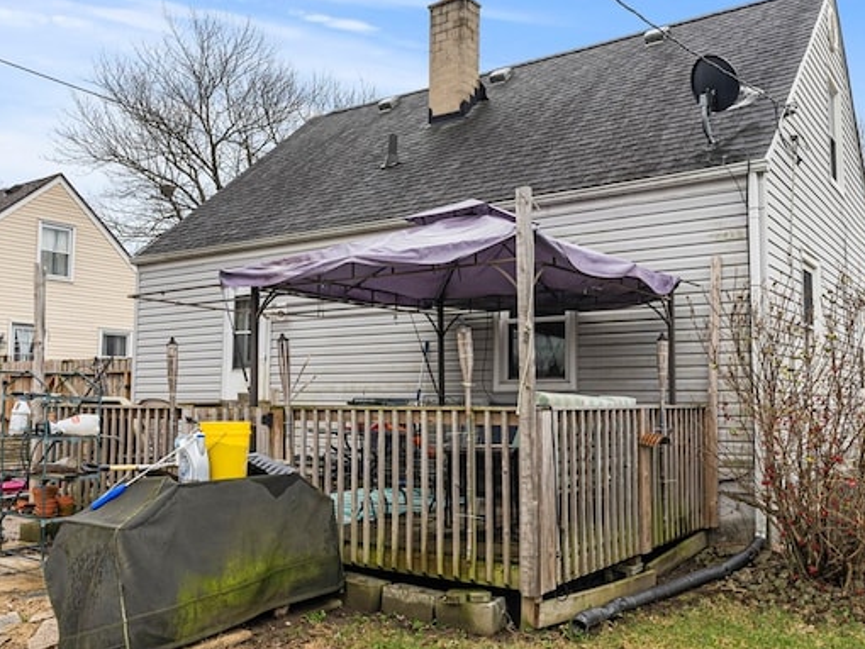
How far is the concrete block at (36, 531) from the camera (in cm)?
706.8
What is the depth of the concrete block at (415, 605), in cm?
487.5
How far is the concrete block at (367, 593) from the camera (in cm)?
509.4
